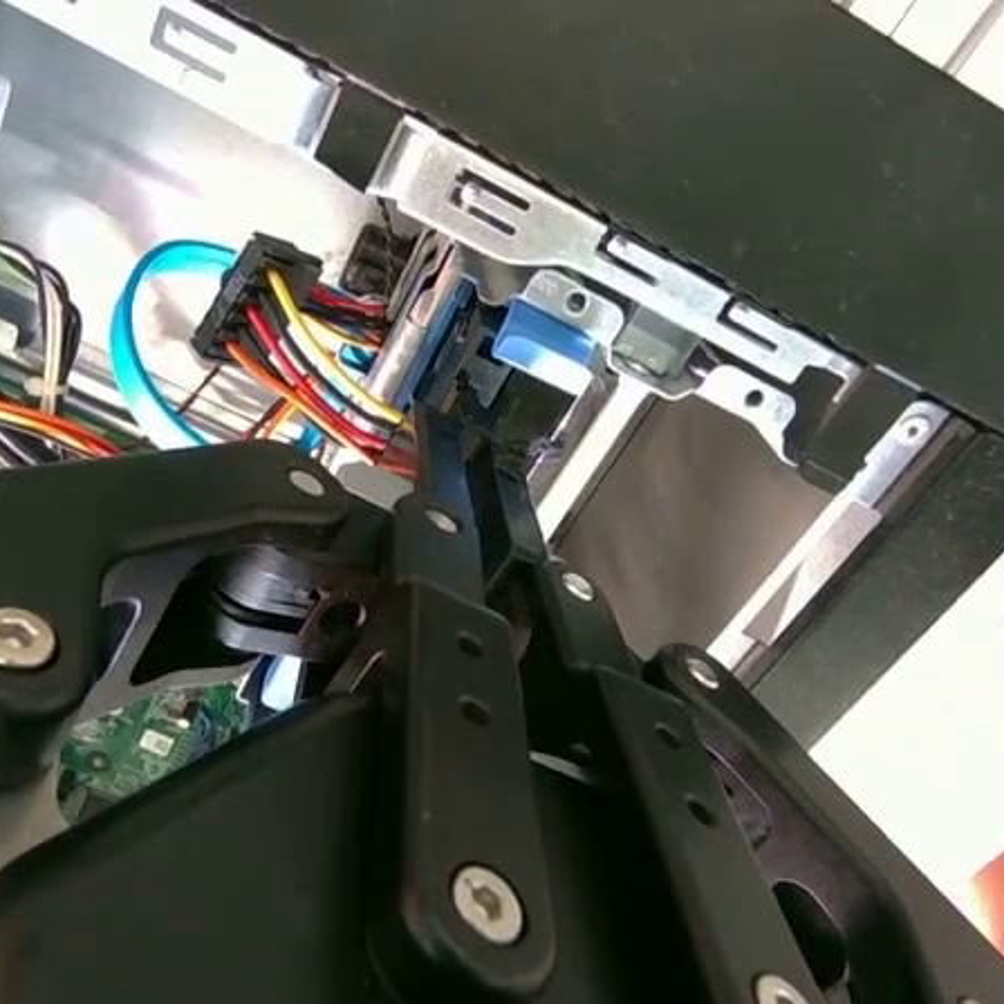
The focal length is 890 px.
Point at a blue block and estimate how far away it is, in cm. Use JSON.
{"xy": [541, 339], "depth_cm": 14.8}
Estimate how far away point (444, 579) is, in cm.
10.7
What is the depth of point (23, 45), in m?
0.275
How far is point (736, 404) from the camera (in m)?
0.155
